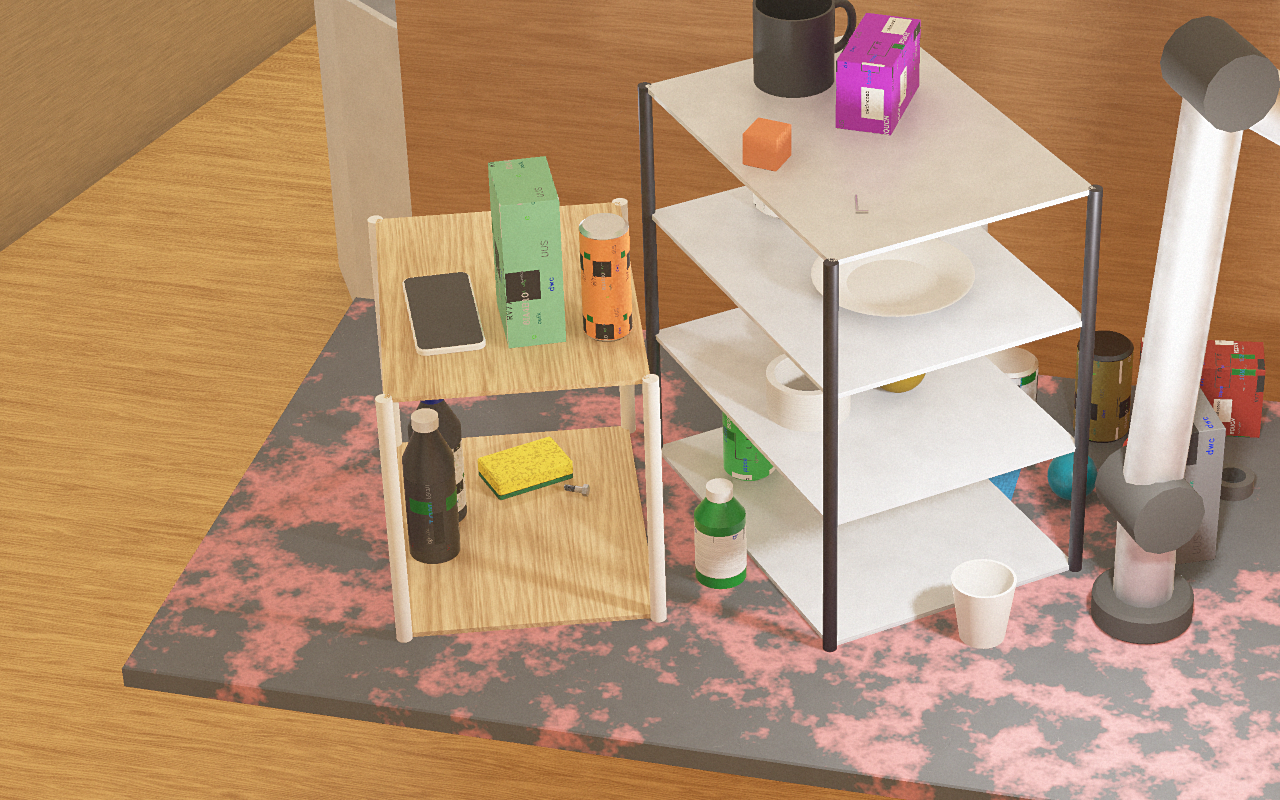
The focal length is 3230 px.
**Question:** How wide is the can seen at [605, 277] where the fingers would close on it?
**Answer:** 5 cm

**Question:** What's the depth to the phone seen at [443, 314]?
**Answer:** 351 cm

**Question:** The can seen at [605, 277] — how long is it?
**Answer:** 14 cm

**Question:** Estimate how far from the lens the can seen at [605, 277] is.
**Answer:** 342 cm

